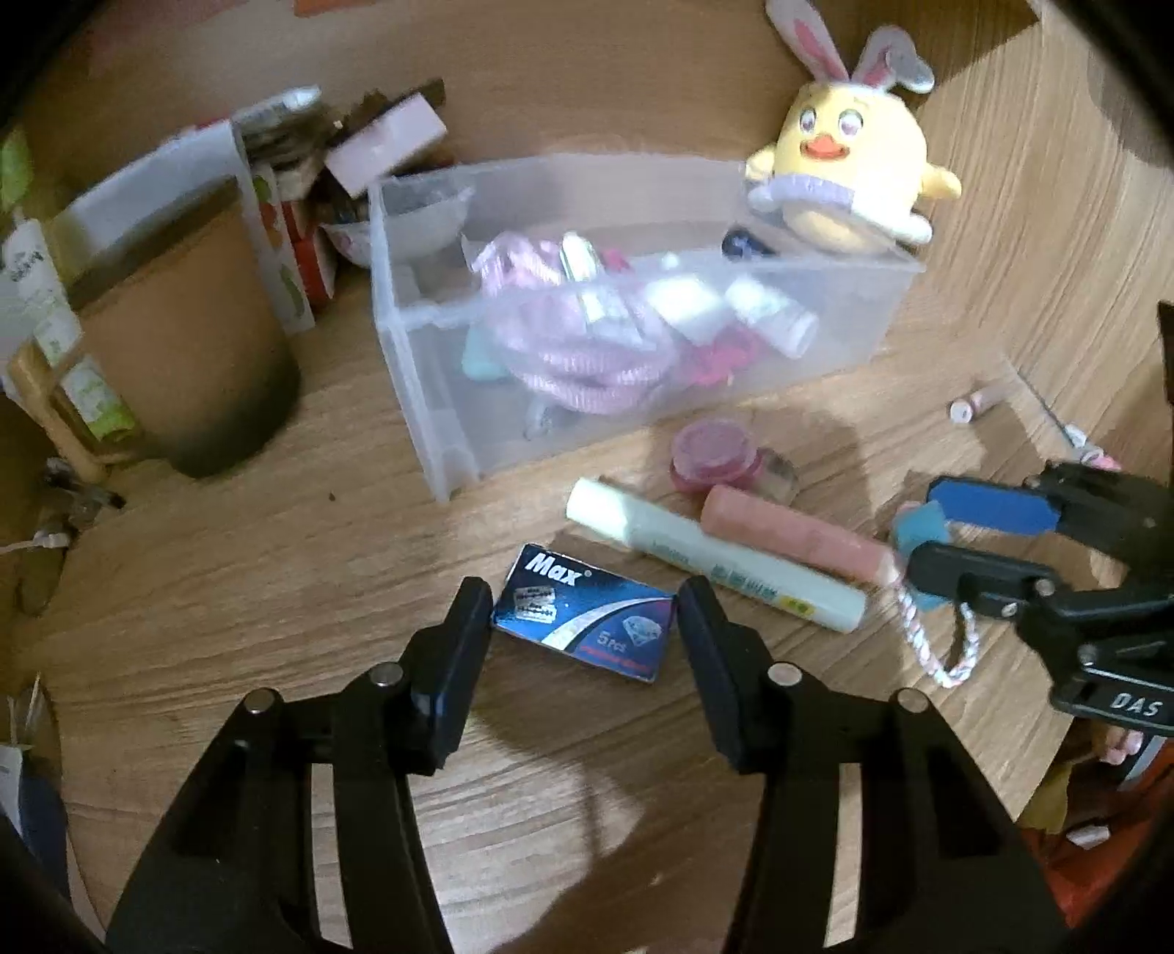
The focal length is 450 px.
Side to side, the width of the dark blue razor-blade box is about 2.7 centimeters.
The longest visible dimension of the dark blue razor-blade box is 5.0 centimeters.
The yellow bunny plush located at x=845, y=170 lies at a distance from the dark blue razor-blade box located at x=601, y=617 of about 37.9 centimeters.
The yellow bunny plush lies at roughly 25.9 centimeters from the camera.
